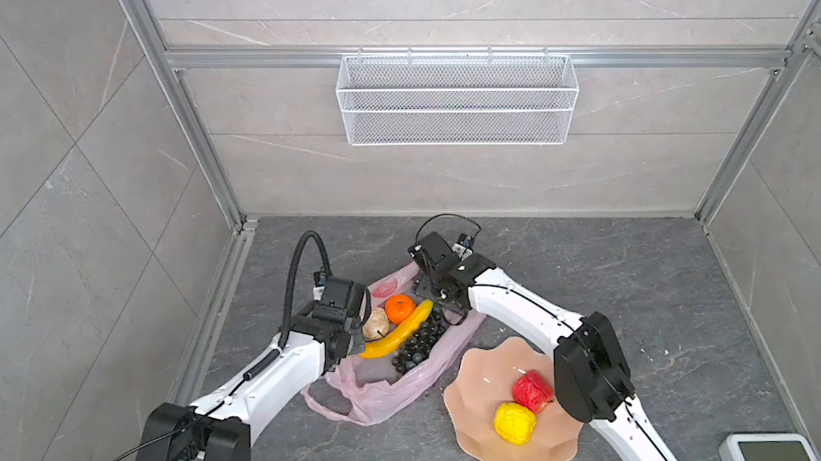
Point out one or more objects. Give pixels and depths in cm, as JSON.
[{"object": "yellow fake lemon", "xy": [512, 420], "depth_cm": 83.8}]
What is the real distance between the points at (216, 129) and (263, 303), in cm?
39.8
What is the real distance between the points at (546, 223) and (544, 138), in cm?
29.3
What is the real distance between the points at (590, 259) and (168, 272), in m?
0.91
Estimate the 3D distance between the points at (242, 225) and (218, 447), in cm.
91.2
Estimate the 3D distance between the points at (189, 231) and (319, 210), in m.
0.31
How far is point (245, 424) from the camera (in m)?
0.45
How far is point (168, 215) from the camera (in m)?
1.00
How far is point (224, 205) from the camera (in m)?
1.22
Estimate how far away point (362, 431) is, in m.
0.89
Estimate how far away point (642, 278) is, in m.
1.11
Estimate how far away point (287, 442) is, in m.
0.88
